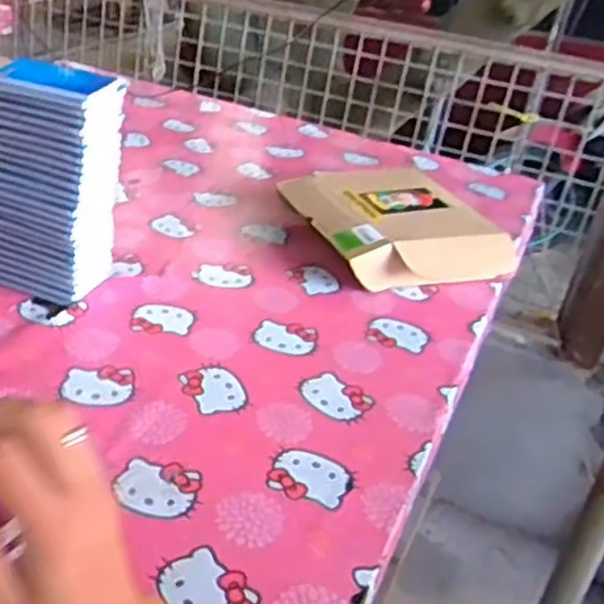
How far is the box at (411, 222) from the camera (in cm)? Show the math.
Opposite edges: (277, 187), (515, 270)
Actual span ≈ 38.9 cm
Span in the image = √((515 − 277)² + (270 − 187)²) = 252 px
Focal length ≈ 780 px
Distance = focal length × actual span ÷ span in the image = 780 × 38.9 ÷ 252 = 120.4 cm
